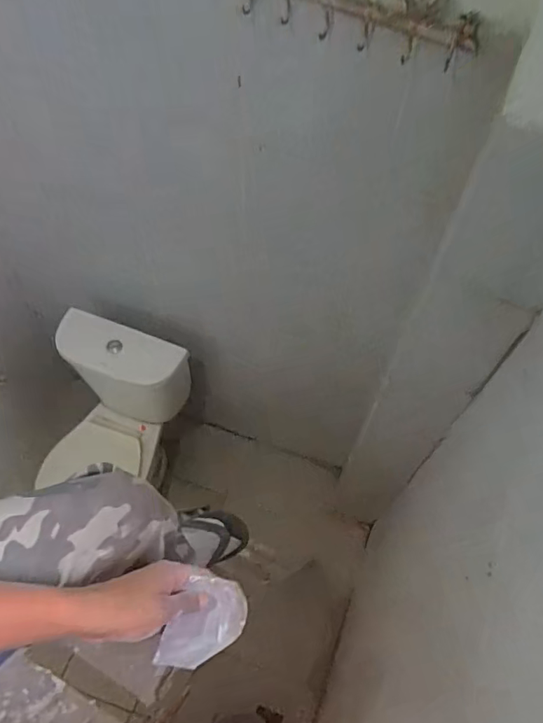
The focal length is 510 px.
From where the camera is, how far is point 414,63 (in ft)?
2.835

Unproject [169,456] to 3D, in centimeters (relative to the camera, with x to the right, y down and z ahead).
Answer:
(-44.2, 42.8, 219.3)

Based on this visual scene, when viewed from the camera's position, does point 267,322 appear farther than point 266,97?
Yes

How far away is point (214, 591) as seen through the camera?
1.682 ft

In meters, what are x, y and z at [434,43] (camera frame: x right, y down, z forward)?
(0.248, -0.470, 0.839)

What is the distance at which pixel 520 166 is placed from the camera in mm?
740

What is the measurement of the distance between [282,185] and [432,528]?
1.301 meters

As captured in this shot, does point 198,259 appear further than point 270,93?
Yes

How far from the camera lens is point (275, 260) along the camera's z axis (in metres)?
1.417

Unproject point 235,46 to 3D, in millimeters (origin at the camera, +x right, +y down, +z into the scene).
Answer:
(-59, -527, 972)

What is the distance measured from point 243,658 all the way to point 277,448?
85.8 centimetres

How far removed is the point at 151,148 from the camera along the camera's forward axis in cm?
126.9

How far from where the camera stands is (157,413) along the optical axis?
1.835 meters

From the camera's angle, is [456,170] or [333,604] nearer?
[456,170]

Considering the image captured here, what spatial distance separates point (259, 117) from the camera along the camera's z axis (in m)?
1.092

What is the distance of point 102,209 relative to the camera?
4.704 ft

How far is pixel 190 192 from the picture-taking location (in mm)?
1367

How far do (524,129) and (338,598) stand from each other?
1774mm

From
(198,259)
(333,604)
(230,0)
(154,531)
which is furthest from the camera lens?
(333,604)

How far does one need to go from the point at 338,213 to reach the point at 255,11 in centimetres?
44.5

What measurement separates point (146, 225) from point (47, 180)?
0.822 ft

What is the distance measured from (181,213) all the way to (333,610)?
1.557m

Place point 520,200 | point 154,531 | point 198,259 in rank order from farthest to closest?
point 198,259
point 520,200
point 154,531
